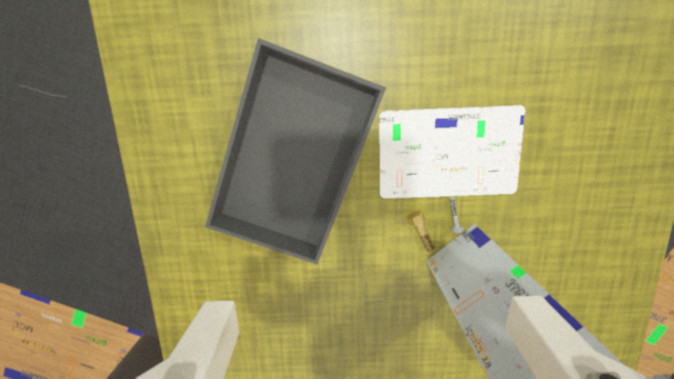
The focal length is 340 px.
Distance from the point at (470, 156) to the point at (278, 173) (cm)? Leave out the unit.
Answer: 11.9
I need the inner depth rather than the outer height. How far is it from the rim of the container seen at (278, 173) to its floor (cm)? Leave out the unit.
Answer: 2.1
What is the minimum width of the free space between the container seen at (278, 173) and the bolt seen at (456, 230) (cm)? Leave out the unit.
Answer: 6.5
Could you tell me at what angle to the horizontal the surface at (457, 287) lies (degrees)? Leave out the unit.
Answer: 90
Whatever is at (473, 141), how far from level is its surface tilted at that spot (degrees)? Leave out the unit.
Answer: 0
